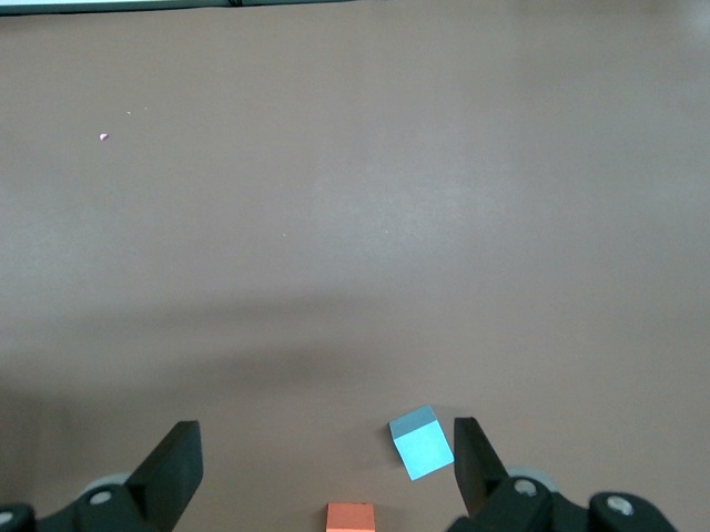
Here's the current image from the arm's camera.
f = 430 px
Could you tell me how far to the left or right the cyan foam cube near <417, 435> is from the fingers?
3.5in right
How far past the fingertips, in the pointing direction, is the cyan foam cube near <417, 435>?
13.8in
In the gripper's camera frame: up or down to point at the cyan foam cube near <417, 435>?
Down
